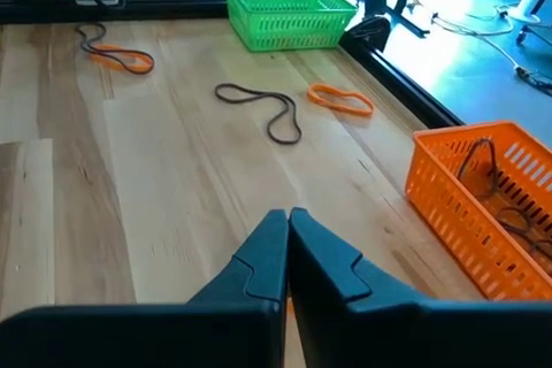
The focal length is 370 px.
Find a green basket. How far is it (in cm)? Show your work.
Pixel: (290, 13)
Edges: (229, 14), (354, 14)
Size in the image = 354 - 229 = 125 px
Actual size ~ 16.0 cm
Distance from the camera = focal length * actual size / size in the image = 370 * 16.0 / 125 = 47.4 cm
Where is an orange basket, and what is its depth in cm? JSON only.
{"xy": [543, 189], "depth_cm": 29.8}
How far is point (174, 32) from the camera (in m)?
0.480
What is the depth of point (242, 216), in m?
0.278
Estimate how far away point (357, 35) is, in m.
0.494
